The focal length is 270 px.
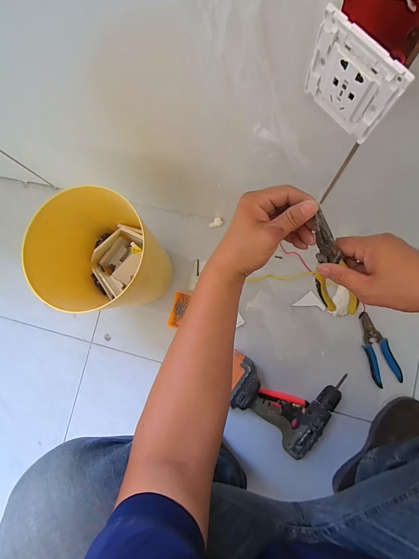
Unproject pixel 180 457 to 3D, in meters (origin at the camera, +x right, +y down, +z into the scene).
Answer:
(-0.029, 0.179, 0.275)

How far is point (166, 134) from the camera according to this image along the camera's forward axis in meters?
0.661

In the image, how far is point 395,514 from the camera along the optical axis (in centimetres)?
35.1

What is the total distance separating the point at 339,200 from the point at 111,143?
1.918 ft

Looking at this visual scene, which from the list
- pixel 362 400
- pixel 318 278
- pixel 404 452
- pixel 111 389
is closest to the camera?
pixel 318 278

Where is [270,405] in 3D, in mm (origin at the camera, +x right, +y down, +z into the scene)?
(137, 283, 618)

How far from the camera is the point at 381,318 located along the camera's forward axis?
0.644 meters

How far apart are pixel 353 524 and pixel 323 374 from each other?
1.017 feet

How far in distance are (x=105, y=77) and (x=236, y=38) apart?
0.504 metres

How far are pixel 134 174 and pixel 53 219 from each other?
0.917 feet

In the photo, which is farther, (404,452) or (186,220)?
(186,220)

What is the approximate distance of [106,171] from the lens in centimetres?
75.7

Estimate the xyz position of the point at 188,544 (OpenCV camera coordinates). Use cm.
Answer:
(-1.6, 20.6, 21.4)

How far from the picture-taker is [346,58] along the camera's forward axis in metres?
0.213

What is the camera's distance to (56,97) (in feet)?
2.034

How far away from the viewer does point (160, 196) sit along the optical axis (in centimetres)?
75.0

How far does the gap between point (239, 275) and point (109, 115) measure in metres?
0.570

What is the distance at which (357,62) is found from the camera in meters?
0.210

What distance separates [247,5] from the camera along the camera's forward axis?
0.217m

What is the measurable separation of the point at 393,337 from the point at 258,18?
0.662 m

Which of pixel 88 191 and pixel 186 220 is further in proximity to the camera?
pixel 186 220

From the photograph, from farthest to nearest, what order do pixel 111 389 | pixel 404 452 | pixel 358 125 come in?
pixel 111 389 → pixel 404 452 → pixel 358 125
